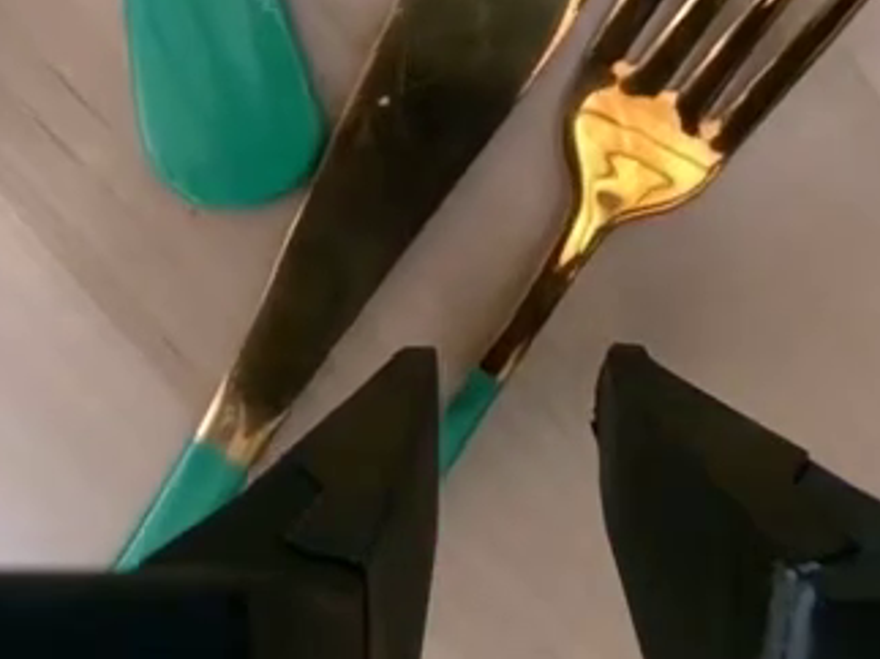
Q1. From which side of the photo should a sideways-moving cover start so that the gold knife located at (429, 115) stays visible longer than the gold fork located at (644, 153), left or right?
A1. right

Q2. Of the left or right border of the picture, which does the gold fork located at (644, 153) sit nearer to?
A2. right

